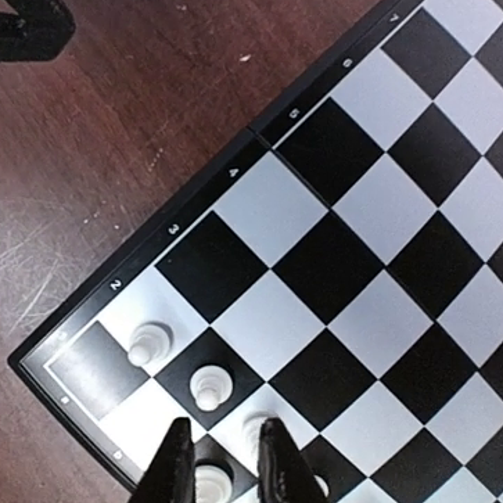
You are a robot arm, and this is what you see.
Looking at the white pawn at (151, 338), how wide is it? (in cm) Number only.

1.6

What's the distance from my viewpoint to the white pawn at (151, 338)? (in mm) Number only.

168

